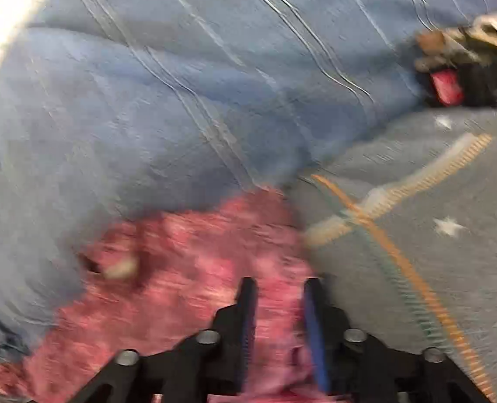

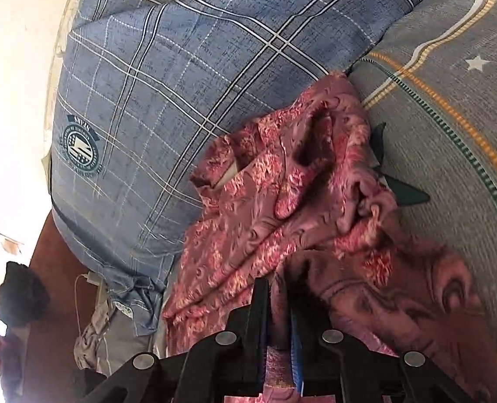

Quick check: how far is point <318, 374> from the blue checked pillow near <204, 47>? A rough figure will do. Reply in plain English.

Looks like 33 centimetres.

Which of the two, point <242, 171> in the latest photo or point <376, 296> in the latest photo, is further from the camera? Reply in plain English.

Point <242, 171> in the latest photo is the farther one.

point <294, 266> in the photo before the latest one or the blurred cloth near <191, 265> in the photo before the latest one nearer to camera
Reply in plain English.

Going with point <294, 266> in the photo before the latest one.

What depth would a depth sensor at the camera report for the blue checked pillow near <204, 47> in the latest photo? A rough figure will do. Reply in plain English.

That's 28 centimetres.

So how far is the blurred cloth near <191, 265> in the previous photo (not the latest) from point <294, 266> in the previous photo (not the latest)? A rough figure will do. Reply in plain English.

They're about 11 centimetres apart.

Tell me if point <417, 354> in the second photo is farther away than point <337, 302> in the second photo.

nope

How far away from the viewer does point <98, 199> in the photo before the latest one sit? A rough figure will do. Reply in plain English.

Somewhere near 27 centimetres.

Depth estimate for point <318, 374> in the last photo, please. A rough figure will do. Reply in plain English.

I'd estimate 6 centimetres.

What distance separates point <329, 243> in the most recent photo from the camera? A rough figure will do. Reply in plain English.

The depth is 14 centimetres.

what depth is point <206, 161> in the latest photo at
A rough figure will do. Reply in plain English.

The depth is 38 centimetres.

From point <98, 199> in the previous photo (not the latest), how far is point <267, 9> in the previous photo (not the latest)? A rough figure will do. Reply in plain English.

About 26 centimetres apart.

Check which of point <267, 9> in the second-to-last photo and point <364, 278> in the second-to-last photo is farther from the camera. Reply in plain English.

Point <267, 9> in the second-to-last photo is more distant.

